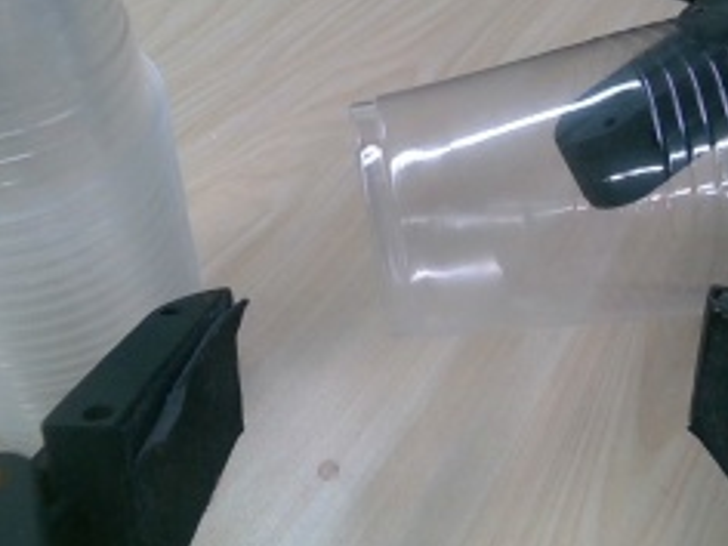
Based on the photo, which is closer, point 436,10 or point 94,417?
point 94,417

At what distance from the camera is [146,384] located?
0.252 ft

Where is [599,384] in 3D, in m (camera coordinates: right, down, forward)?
(0.080, 0.038, 0.221)

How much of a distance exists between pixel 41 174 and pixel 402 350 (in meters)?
0.130

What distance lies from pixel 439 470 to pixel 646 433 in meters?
0.070

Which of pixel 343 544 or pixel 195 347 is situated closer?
pixel 195 347

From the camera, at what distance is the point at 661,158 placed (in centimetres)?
12.9

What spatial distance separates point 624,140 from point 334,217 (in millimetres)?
150

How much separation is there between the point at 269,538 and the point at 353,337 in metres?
0.072

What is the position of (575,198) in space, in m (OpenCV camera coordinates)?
(0.043, -0.015, 0.133)

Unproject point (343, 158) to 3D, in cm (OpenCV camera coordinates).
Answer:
(-0.8, -4.9, 29.0)

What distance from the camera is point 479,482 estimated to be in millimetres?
195

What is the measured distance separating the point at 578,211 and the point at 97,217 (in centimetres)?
9.8

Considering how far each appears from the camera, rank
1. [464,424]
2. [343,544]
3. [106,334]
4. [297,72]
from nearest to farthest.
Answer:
[106,334]
[343,544]
[464,424]
[297,72]

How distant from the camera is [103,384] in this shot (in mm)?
77

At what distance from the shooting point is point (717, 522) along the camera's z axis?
0.626 feet

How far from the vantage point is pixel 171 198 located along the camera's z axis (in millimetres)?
165

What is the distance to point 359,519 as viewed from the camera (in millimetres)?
185

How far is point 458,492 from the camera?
0.631ft

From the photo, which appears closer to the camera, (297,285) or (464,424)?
(464,424)

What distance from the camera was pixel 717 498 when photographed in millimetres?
196

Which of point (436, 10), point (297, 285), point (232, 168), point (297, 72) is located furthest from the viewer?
point (436, 10)

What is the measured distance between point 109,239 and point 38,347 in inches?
1.30
